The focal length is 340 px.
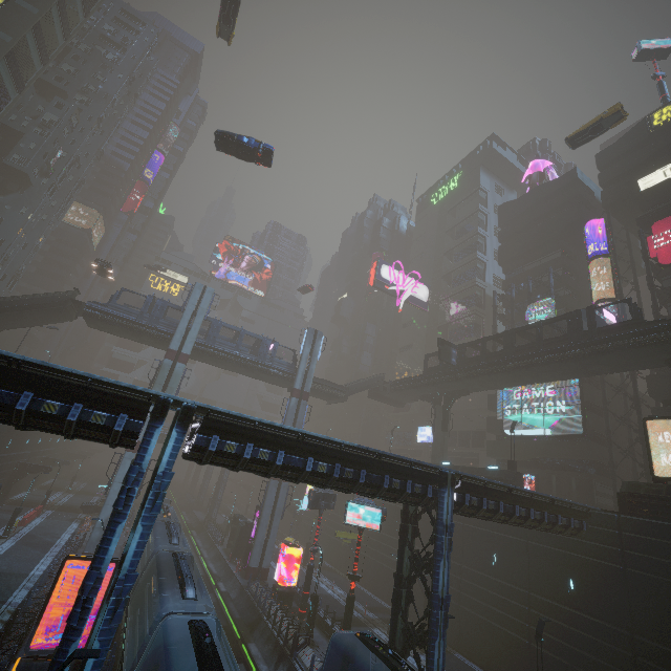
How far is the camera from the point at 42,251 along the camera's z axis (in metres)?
72.8

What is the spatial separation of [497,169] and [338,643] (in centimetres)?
8583

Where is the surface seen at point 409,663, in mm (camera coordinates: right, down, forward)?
(5115, 22675, 23219)

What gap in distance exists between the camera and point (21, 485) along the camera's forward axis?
47.2 meters

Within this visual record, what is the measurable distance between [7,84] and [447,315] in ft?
235

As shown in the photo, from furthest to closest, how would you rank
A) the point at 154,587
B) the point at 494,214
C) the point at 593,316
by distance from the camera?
1. the point at 494,214
2. the point at 593,316
3. the point at 154,587

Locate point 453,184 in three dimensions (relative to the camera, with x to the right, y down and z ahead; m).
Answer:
(27.82, -35.73, 79.12)

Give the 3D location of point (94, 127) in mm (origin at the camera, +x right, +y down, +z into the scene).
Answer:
(-42673, -36909, 59500)

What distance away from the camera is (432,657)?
14516 millimetres

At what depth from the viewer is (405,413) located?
65.8 metres

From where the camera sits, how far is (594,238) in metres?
44.9

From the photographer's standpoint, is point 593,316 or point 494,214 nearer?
point 593,316

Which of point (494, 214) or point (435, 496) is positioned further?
point (494, 214)

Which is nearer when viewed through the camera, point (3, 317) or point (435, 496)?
point (435, 496)

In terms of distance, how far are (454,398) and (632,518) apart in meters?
21.2

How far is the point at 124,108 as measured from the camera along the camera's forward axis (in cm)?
6781

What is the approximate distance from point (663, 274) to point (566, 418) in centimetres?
1716

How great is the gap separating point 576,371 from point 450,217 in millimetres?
55272

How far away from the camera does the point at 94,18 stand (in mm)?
63250

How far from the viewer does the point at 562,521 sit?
2086cm

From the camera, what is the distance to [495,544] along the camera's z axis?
27000mm

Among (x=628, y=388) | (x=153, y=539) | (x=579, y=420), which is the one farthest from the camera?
(x=628, y=388)

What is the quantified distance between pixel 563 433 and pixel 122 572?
3930 centimetres
